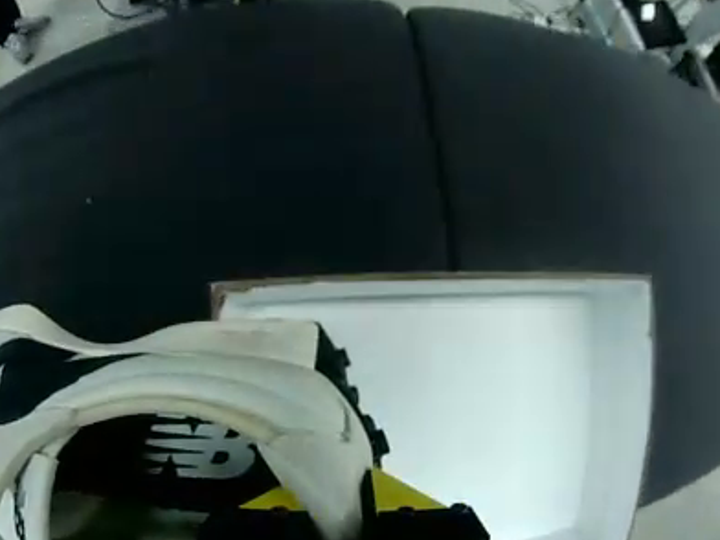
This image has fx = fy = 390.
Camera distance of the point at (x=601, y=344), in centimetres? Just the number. 36.1
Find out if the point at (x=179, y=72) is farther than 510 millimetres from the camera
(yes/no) no
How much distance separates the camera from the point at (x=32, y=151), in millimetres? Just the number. 358
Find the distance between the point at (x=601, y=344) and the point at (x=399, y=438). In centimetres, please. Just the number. 24.4
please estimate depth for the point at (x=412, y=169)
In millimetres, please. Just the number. 389
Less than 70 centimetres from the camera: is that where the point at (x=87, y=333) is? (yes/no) yes
